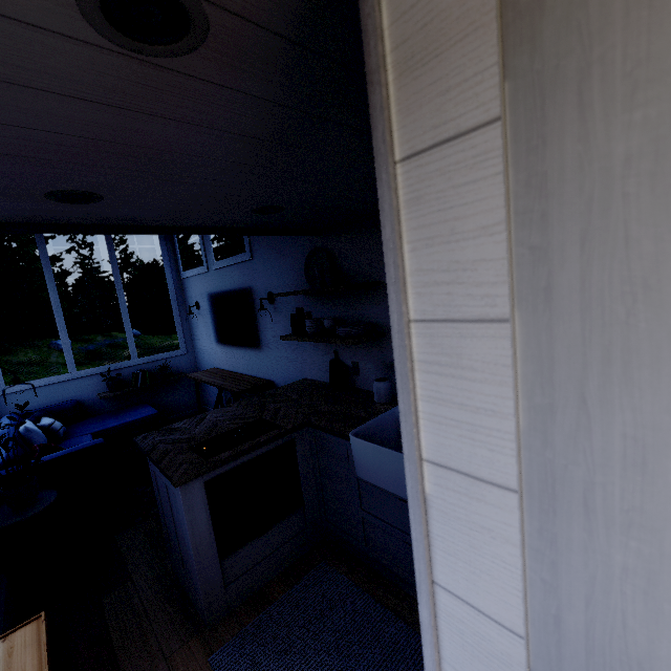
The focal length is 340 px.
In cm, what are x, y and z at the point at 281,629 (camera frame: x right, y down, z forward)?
(-33, 182, 207)

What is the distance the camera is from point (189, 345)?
6195 millimetres

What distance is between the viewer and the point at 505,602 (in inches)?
18.5

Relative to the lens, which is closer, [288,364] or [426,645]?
[426,645]

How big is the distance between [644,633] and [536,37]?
63 centimetres

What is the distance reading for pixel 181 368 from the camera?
612 centimetres

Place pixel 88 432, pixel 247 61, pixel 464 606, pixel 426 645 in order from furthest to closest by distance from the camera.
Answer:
pixel 88 432 > pixel 247 61 > pixel 426 645 > pixel 464 606

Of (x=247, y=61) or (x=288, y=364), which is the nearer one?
(x=247, y=61)

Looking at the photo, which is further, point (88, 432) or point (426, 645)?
point (88, 432)

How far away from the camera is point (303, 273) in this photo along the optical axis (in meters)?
3.49

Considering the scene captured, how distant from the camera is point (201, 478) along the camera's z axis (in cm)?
208

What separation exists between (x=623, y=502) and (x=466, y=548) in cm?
23

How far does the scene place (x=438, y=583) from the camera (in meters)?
0.55

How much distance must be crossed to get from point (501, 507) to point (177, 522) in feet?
7.90

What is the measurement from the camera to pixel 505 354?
1.33 ft

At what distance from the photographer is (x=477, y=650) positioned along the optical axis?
521 mm

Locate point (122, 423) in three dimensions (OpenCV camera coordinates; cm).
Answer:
(-302, 124, 475)

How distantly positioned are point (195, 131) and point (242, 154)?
239mm

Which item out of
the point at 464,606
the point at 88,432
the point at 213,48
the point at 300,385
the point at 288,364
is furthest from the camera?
the point at 88,432

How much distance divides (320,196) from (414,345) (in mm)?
1748

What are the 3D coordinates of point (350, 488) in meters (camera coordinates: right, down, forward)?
(0.11, 1.10, 2.41)

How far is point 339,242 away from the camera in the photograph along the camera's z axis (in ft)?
9.97

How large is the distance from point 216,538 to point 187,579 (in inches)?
14.8
